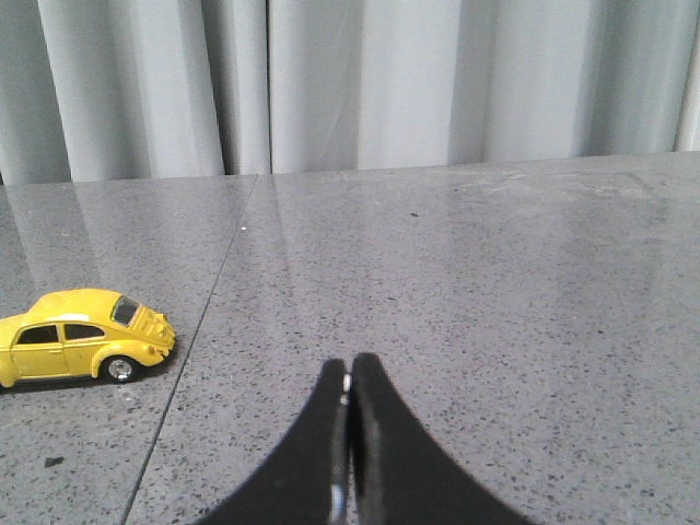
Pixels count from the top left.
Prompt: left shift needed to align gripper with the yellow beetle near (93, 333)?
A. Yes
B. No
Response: A

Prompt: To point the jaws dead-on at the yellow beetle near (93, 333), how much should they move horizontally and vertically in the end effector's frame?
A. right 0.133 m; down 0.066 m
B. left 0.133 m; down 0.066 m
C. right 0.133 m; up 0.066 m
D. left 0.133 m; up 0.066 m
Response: B

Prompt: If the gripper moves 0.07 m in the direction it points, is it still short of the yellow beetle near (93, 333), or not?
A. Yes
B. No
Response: A

